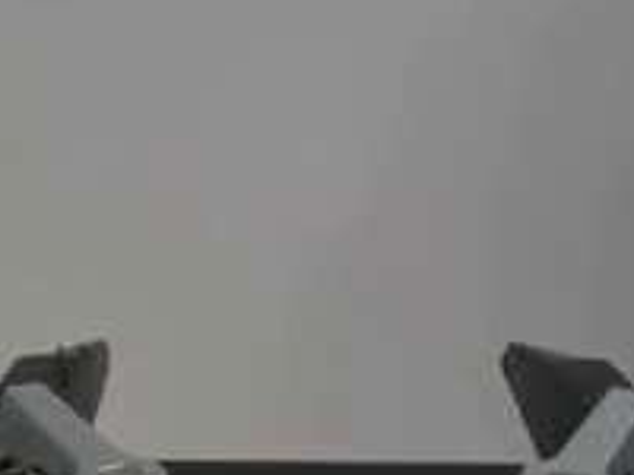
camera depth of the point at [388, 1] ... 65.6cm
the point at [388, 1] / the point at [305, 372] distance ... 24.7cm
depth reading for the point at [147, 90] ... 66.0cm
